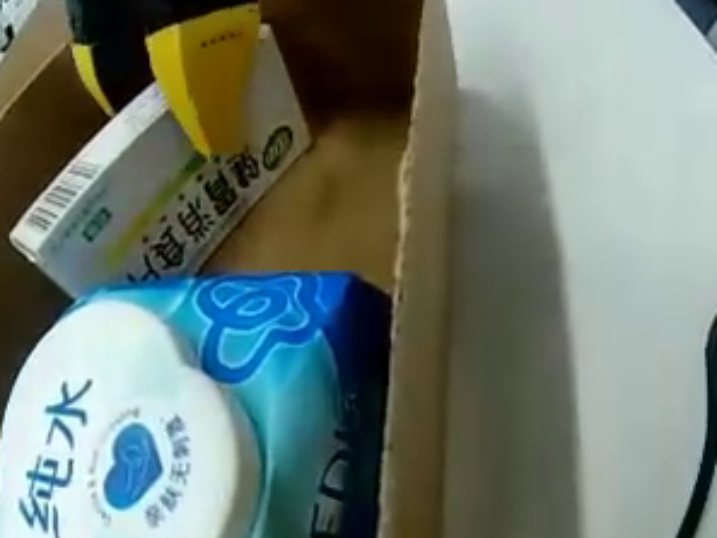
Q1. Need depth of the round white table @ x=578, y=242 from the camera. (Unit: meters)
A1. 0.160 meters

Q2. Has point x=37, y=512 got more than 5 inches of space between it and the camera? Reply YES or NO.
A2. NO

